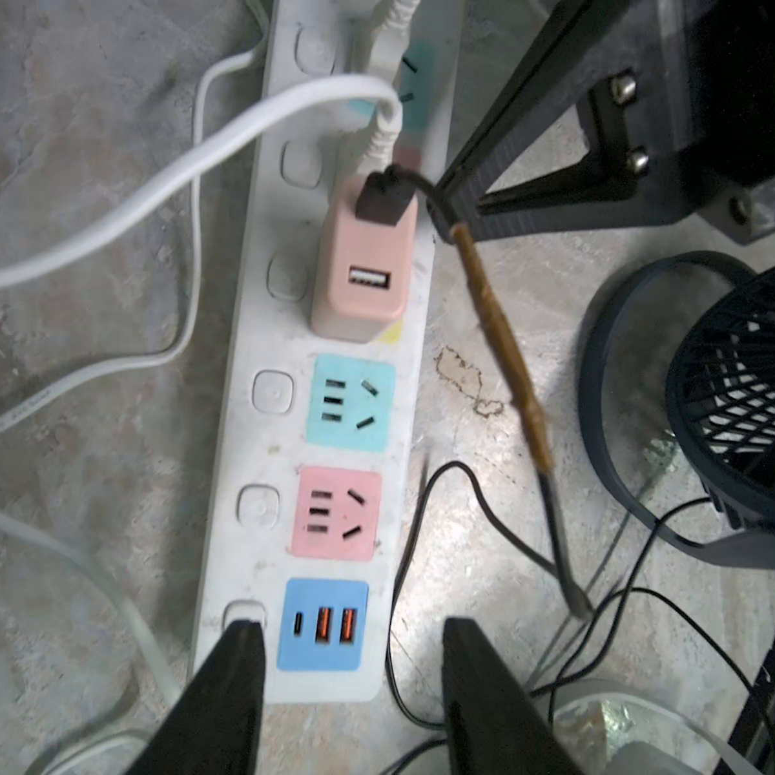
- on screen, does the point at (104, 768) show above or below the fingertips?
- The point at (104, 768) appears below the fingertips in the photo.
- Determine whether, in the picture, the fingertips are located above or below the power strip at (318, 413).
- In the picture, the fingertips are below the power strip at (318, 413).
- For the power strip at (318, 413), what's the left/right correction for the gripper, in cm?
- From here, 1.3 cm to the left.
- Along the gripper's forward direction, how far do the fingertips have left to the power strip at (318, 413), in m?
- 0.086 m.
